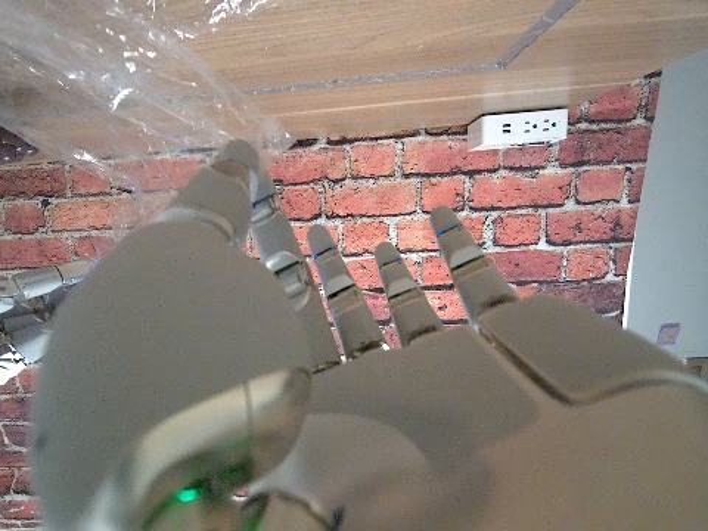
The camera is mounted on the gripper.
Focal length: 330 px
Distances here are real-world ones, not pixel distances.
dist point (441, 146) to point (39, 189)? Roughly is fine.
82 cm

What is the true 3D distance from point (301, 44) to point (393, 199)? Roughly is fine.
40 cm

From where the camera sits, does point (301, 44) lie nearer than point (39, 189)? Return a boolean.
true

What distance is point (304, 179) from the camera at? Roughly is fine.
65 cm

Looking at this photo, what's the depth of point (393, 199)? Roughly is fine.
66 cm

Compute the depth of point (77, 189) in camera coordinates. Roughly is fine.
63 cm

